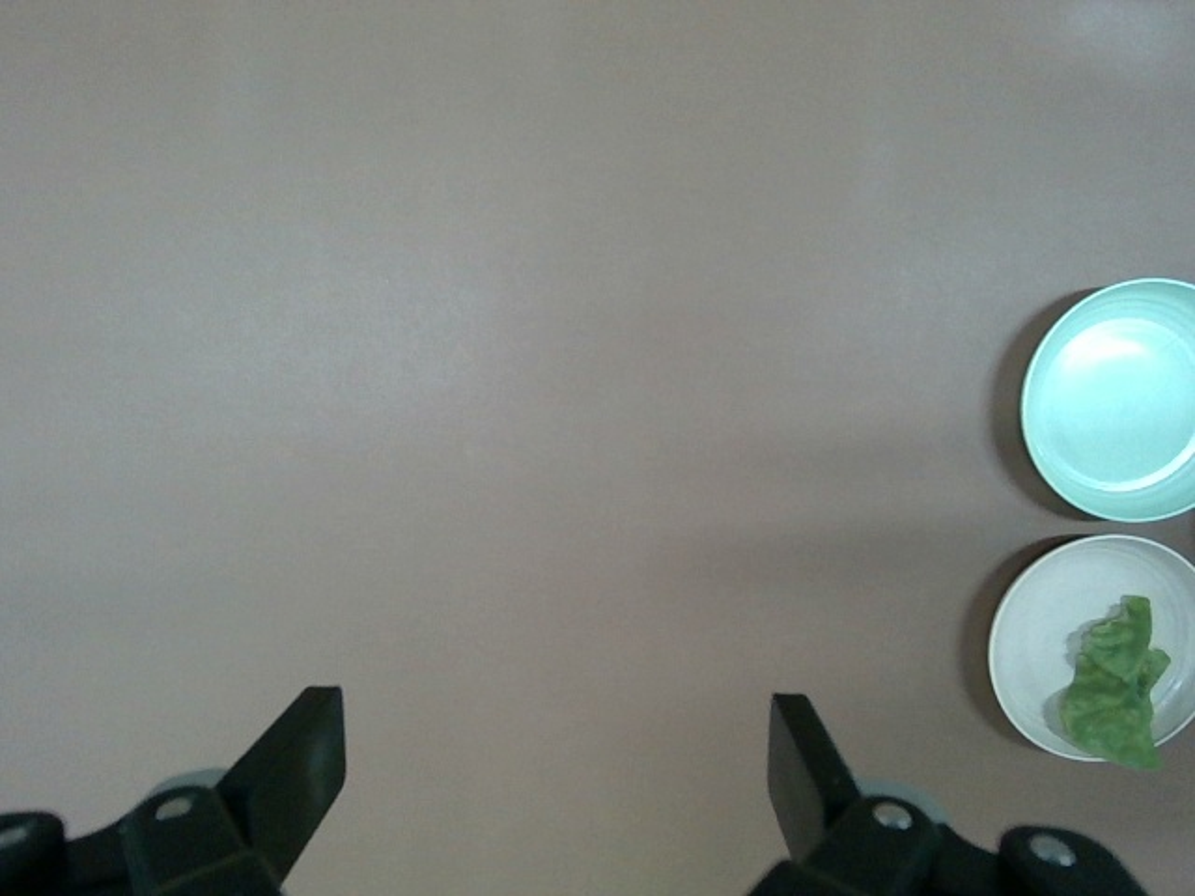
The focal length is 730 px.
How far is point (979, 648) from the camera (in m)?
0.63
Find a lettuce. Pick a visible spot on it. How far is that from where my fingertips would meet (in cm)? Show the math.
Where the fingertips would meet: pixel (558, 729), depth ≈ 16.4 cm
Lettuce: pixel (1113, 684), depth ≈ 59.9 cm
Ahead = object depth - fingertip depth = 59.9 - 16.4 = 43.5 cm
Right of the fingertips ≈ 43.7 cm
Down from the fingertips ≈ 12.8 cm
Distance = √(ahead² + right² + down²) = √(43.5² + 43.7² + 12.8²) = 63.0 cm
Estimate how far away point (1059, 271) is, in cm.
60.0
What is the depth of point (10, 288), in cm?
59.6
